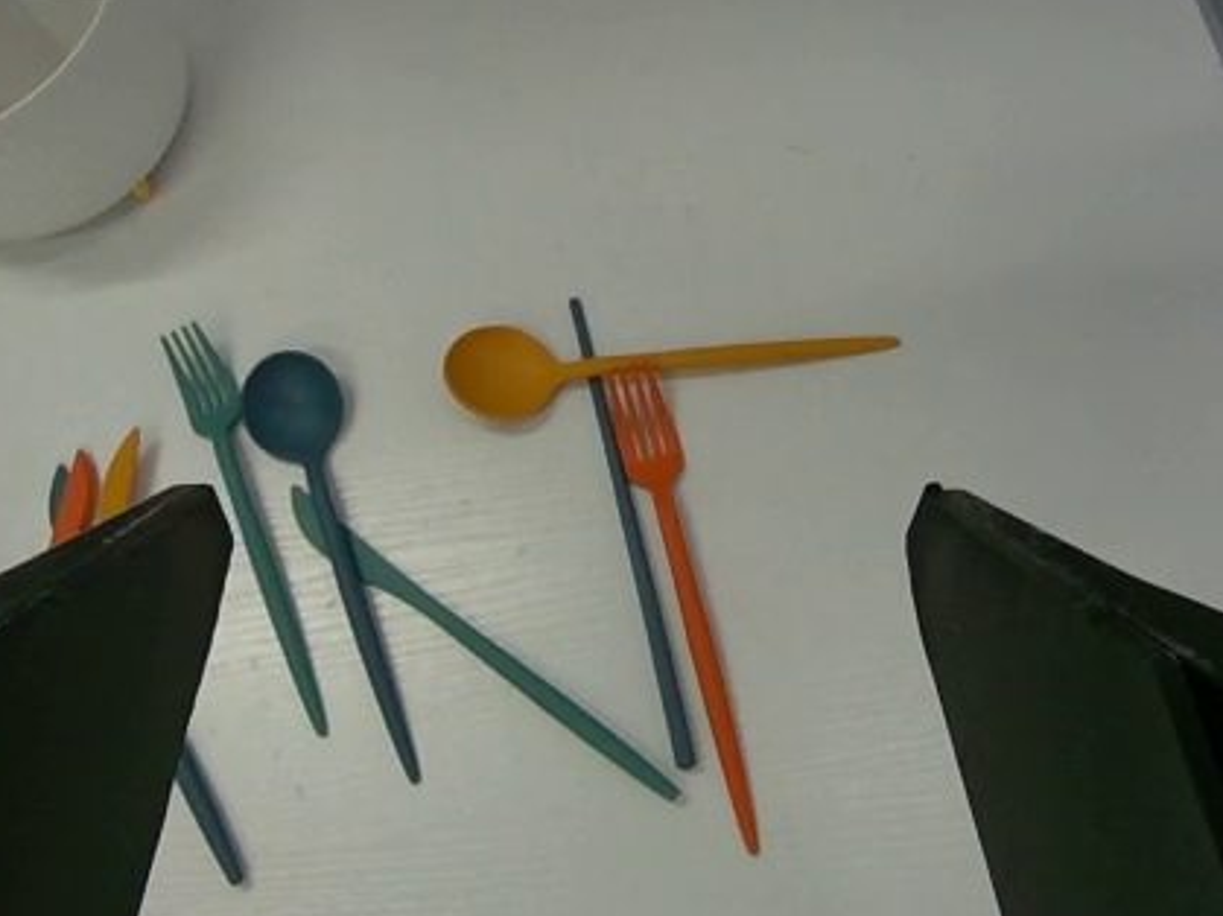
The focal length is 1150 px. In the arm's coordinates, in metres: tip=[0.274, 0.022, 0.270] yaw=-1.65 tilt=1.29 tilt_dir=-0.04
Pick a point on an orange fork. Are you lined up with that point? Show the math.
Orange fork: at (643, 421)
Where the gripper would land if lowered straight down: (689, 741)
Offset right in the picture ~ -0.011 m
Offset up in the picture ~ 0.118 m
Picture right, in the arm's axes = (cos(yaw), sin(yaw)) = (cos(-1.65), sin(-1.65)) = (-0.079, -0.997)
Picture up, in the arm's axes = (-sin(yaw), cos(yaw)) = (0.997, -0.079)
Move = offset right * picture right + offset up * picture up = -0.011 * (-0.079, -0.997) + 0.118 * (0.997, -0.079) = (0.119, 0.002) m
New position = tip + move = (0.274, 0.022) + (0.119, 0.002) = (0.393, 0.024) m
Length of the move = sqrt(0.119**2 + 0.002**2) = 0.119 m
Lined up (within 0.02 m)? 0.119 >= 0.02, so no
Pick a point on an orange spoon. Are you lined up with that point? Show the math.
Orange spoon: at (506, 377)
Where the gripper would land if lowered straight down: (689, 741)
Offset right in the picture ~ -0.064 m
Offset up in the picture ~ 0.137 m
Picture right, in the arm's axes = (cos(yaw), sin(yaw)) = (cos(-1.65), sin(-1.65)) = (-0.079, -0.997)
Picture up, in the arm's axes = (-sin(yaw), cos(yaw)) = (0.997, -0.079)
Move = offset right * picture right + offset up * picture up = -0.064 * (-0.079, -0.997) + 0.137 * (0.997, -0.079) = (0.142, 0.053) m
New position = tip + move = (0.274, 0.022) + (0.142, 0.053) = (0.416, 0.075) m
Length of the move = sqrt(0.142**2 + 0.053**2) = 0.152 m
Lined up (within 0.02 m)? 0.152 >= 0.02, so no
